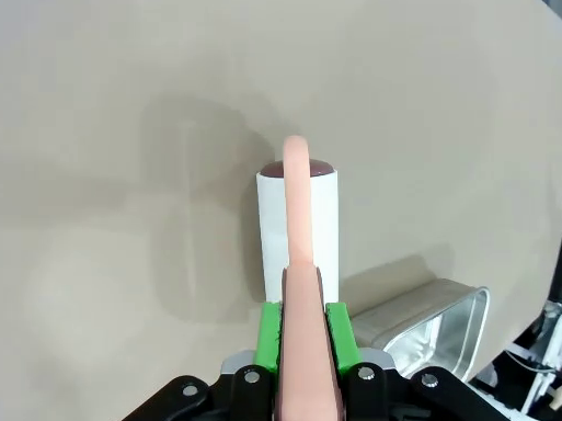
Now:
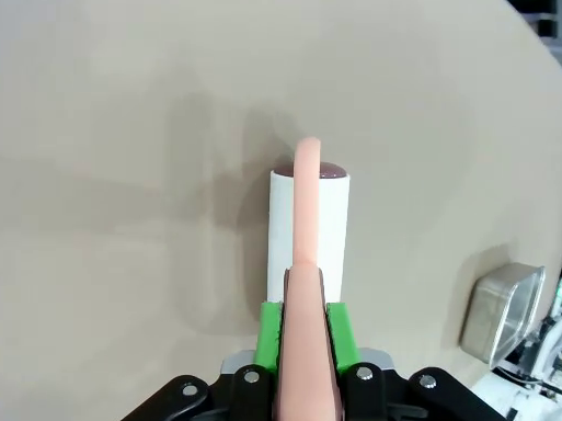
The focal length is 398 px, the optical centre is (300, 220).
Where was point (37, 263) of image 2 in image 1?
out of view
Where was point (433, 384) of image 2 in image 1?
on the gripper
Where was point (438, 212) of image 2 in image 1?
[162, 240]
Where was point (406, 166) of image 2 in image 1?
[33, 180]
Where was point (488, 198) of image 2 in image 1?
hidden
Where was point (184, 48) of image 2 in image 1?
out of view
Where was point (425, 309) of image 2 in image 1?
hidden
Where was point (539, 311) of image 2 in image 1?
[524, 315]
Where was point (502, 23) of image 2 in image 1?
out of view
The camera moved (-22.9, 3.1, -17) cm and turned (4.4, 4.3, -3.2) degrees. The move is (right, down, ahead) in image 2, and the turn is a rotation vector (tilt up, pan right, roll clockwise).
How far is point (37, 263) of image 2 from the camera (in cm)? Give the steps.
Same point in image 1: out of view, so can't triangulate
Estimated depth ≈ 15.7 cm
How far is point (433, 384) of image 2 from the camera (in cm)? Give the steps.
Same point in image 1: it moves with the camera, so can't triangulate
Estimated depth ≈ 10.2 cm
